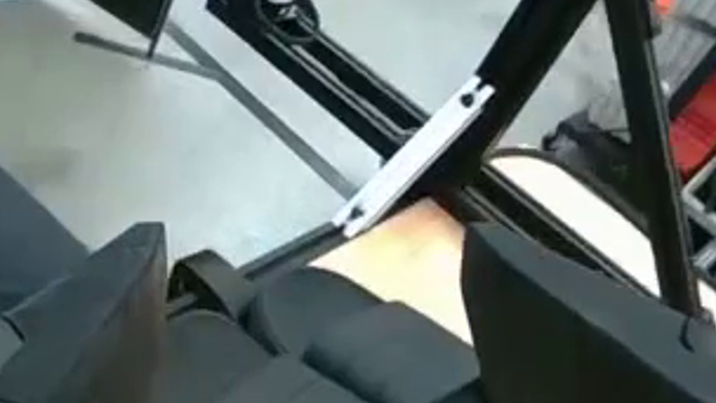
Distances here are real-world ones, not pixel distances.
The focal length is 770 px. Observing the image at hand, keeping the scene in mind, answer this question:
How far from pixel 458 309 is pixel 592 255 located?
0.459ft

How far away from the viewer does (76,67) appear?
6.462 feet

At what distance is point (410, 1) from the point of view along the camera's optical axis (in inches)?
128.23

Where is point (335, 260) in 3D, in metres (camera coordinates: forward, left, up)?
(0.530, 0.017, -0.039)

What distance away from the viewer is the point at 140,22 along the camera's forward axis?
213.1 cm

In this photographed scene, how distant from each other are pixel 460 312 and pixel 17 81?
161.8 cm

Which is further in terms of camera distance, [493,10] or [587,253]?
[493,10]

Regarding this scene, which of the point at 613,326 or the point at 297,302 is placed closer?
the point at 613,326

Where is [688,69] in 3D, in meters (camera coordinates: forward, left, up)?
(2.524, -1.008, 0.415)

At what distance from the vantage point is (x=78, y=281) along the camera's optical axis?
0.270 feet

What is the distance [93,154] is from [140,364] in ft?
5.794

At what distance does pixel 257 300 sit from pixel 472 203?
237mm

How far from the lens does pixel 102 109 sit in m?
1.892

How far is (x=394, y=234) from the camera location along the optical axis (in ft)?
1.888

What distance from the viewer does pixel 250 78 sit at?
2313 millimetres

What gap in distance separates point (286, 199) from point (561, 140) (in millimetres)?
1180

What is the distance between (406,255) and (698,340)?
486 millimetres

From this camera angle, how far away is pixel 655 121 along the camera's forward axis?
531 mm

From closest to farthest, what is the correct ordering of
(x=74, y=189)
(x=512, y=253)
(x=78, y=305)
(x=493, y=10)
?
(x=78, y=305) → (x=512, y=253) → (x=74, y=189) → (x=493, y=10)

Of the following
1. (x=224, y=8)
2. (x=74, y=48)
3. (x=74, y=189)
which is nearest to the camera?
(x=224, y=8)

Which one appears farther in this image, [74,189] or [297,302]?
[74,189]

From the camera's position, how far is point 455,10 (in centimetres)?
338.6

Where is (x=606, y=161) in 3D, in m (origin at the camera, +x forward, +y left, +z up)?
(2.645, -0.791, 0.138)
